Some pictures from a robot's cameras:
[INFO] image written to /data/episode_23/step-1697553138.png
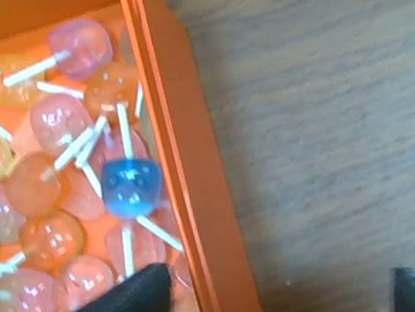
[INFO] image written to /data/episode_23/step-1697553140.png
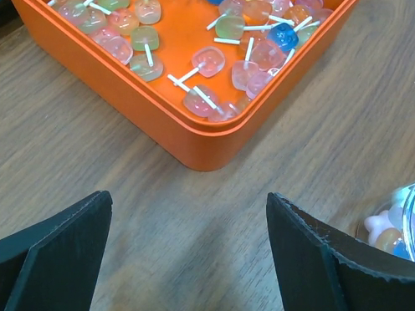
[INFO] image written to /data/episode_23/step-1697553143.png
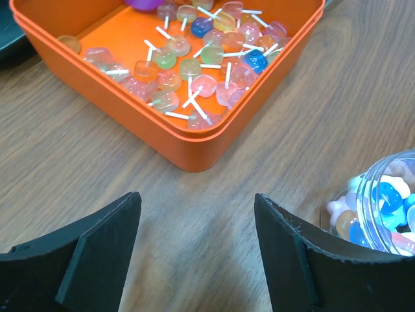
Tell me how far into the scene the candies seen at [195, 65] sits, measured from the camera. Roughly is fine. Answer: 23 centimetres
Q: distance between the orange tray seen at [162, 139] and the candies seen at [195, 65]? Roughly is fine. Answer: 10 centimetres
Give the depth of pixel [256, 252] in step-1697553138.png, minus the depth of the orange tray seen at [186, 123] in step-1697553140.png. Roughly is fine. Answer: 5 centimetres
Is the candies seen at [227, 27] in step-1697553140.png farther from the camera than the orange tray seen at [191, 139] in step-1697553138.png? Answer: yes
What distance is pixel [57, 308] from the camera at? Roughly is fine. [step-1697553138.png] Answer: 21 centimetres
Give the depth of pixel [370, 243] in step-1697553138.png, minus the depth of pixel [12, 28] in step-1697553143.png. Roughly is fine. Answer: -5 centimetres
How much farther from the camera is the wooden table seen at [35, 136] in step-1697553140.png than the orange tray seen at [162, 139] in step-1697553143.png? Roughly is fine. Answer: 4 centimetres
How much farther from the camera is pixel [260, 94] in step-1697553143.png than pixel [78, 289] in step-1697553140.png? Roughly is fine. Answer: 7 centimetres
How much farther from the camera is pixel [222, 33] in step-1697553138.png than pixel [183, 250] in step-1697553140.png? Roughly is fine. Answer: 3 centimetres
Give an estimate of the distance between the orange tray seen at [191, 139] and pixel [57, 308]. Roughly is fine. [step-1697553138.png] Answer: 9 centimetres
